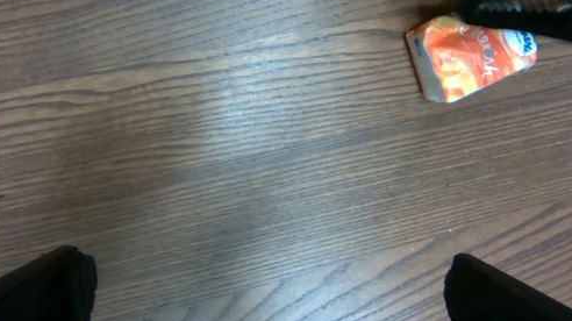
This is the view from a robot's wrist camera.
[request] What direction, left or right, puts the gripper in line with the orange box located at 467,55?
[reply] right
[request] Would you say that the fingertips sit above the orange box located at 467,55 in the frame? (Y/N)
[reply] N
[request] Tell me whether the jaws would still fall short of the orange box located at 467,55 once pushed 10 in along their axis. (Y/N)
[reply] N
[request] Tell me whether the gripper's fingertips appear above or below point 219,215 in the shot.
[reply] below
